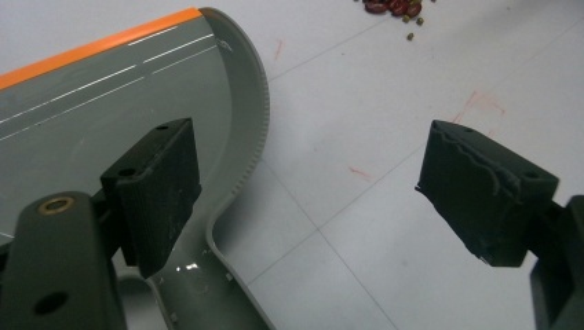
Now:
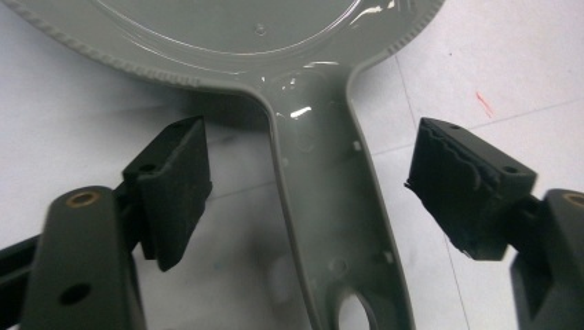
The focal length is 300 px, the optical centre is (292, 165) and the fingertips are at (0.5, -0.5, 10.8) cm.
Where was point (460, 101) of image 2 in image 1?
[339, 180]
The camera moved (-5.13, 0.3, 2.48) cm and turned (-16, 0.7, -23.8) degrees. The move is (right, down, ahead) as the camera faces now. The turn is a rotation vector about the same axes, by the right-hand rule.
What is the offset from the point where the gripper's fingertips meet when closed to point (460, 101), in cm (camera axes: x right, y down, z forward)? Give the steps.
Same point in image 1: (339, 180)
Lens distortion: small
Corrected for the turn = (339, 180) rotated by (16, -0.7, 23.8) degrees = (343, 115)
Disparity in x = 343 - 460 = -117 px
Pixels from centre = 343 - 292 = 51 px
Depth = (focal length · move right - pixels from centre · move ahead) / disparity = (300 · (-5.13) - 51 · 2.48) / (-117) = (-1539 - 126.48) / (-117) = -1665.48 / (-117) = 14.2 cm
Right of the camera = (x - centre x) · depth / focal length = (460 - 292) · 14.2 / 300 = 8.0 cm
Down from the camera = (y - centre y) · depth / focal length = (101 - 165) · 14.2 / 300 = -3.0 cm
From the fingertips = (right, down, depth) - fingertips = (8.0, -3.0, 14.2) - (0.5, -0.5, 10.8) = (7.5, -2.5, 3.4) cm
Would closing now pinch that exact spot? no
